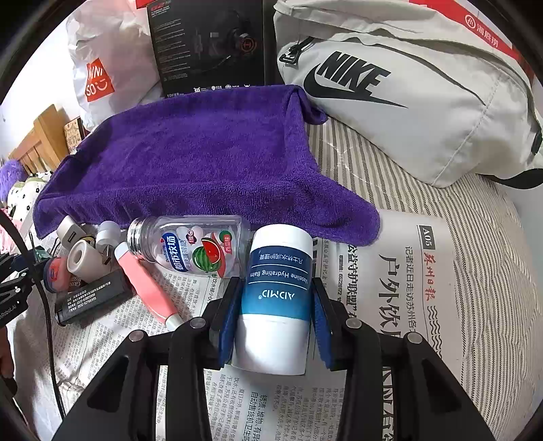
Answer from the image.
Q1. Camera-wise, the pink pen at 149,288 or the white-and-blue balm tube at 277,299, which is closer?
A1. The white-and-blue balm tube

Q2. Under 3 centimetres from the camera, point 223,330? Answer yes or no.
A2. No

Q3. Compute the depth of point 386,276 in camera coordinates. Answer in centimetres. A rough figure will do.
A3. 12 centimetres

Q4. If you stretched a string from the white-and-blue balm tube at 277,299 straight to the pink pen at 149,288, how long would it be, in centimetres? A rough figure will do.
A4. 8 centimetres

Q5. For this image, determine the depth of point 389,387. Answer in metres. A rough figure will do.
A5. 0.08 metres

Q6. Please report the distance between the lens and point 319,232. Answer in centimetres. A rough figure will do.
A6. 14 centimetres

